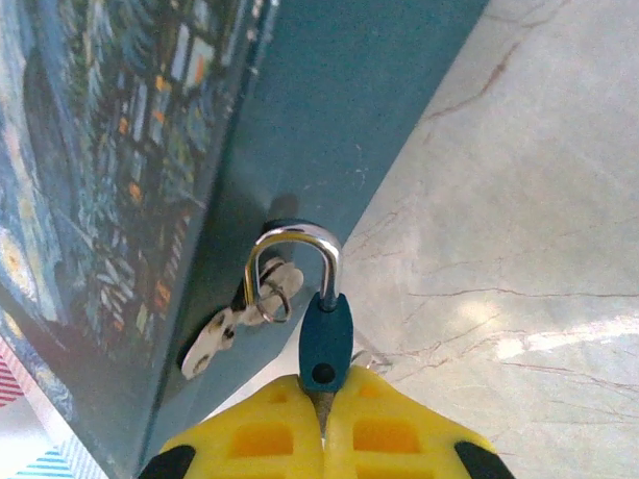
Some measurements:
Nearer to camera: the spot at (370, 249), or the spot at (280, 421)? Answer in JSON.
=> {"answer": "spot at (280, 421)"}
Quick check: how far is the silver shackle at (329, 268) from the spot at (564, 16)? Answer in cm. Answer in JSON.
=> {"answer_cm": 7.2}
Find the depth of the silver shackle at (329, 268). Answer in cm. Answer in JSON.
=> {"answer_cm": 8.0}
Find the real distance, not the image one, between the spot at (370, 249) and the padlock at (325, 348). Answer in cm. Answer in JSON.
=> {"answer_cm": 5.6}
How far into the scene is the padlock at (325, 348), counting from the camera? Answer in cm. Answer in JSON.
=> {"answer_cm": 8.3}
